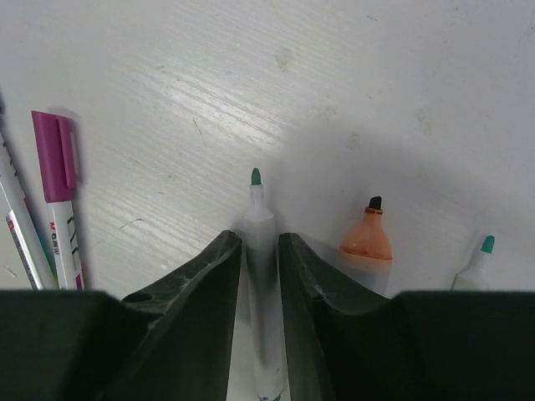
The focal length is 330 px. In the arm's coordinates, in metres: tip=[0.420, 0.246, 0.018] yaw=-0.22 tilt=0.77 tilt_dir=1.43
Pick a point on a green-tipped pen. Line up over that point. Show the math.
Green-tipped pen: pixel (258, 220)
Spot straight below the gripper: (259, 238)
Offset right in the image: about 0.000 m
Offset up in the image: about 0.009 m
Image right, in the arm's axes = (cos(yaw), sin(yaw)) = (cos(-0.22), sin(-0.22)) = (0.976, -0.218)
Image up, in the arm's axes = (-sin(yaw), cos(yaw)) = (0.218, 0.976)
Move = offset right * image right + offset up * image up = 0.000 * (0.976, -0.218) + 0.009 * (0.218, 0.976) = (0.002, 0.009) m
New position = tip + move = (0.420, 0.246) + (0.002, 0.009) = (0.422, 0.255) m
Distance to move = sqrt(0.002^2 + 0.009^2) = 0.009 m
Lined up before the move (within 0.02 m)? 0.009 < 0.02, so yes
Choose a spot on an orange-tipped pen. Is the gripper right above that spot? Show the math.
Orange-tipped pen: pixel (366, 239)
Spot straight below the gripper: (259, 238)
Offset right in the image: about 0.045 m
Offset up in the image: about 0.003 m
Image right, in the arm's axes = (cos(yaw), sin(yaw)) = (cos(-0.22), sin(-0.22)) = (0.976, -0.218)
Image up, in the arm's axes = (-sin(yaw), cos(yaw)) = (0.218, 0.976)
Move = offset right * image right + offset up * image up = 0.045 * (0.976, -0.218) + 0.003 * (0.218, 0.976) = (0.045, -0.007) m
New position = tip + move = (0.420, 0.246) + (0.045, -0.007) = (0.465, 0.239) m
Distance to move = sqrt(0.045^2 + (-0.007)^2) = 0.046 m
Lined up (within 0.02 m)? 0.046 >= 0.02, so no
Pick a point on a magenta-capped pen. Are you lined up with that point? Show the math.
Magenta-capped pen: pixel (55, 158)
Spot straight below the gripper: (259, 238)
Offset right in the image: about -0.091 m
Offset up in the image: about 0.035 m
Image right, in the arm's axes = (cos(yaw), sin(yaw)) = (cos(-0.22), sin(-0.22)) = (0.976, -0.218)
Image up, in the arm's axes = (-sin(yaw), cos(yaw)) = (0.218, 0.976)
Move = offset right * image right + offset up * image up = -0.091 * (0.976, -0.218) + 0.035 * (0.218, 0.976) = (-0.081, 0.054) m
New position = tip + move = (0.420, 0.246) + (-0.081, 0.054) = (0.339, 0.300) m
Distance to move = sqrt((-0.081)^2 + 0.054^2) = 0.097 m
Lined up (within 0.02 m)? 0.097 >= 0.02, so no
